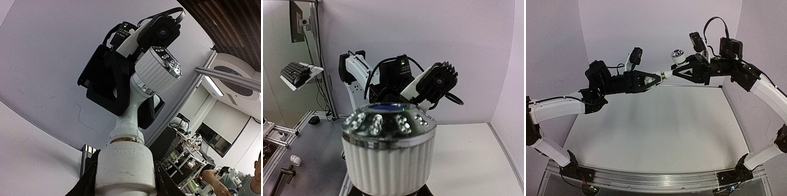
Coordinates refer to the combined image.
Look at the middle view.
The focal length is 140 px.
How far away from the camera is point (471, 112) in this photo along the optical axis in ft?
2.579

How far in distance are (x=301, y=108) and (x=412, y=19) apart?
1490 mm

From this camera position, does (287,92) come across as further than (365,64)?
Yes

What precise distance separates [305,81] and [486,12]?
0.995 m

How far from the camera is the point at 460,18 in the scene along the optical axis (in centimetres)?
54.5

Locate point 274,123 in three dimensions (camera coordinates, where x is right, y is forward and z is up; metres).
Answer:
(-0.859, 0.785, -0.189)

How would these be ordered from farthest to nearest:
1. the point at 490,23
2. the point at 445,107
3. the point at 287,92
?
the point at 287,92 > the point at 445,107 > the point at 490,23

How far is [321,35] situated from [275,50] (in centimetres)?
95.7

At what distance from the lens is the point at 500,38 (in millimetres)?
551

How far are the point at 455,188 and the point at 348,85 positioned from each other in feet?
1.980

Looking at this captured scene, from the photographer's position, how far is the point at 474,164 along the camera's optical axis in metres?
0.536

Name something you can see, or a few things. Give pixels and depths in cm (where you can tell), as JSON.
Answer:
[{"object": "keyboard", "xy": [296, 73]}, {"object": "knob", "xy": [388, 155], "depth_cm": 5.4}]

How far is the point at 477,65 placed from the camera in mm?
648

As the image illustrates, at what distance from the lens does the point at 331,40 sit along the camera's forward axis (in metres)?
0.656

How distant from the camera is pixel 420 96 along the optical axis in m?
0.190

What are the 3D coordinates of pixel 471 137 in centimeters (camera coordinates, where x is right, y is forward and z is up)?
(46.6, 69.2, -22.0)

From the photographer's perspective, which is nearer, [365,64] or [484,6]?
[365,64]

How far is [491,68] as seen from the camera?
64.1cm
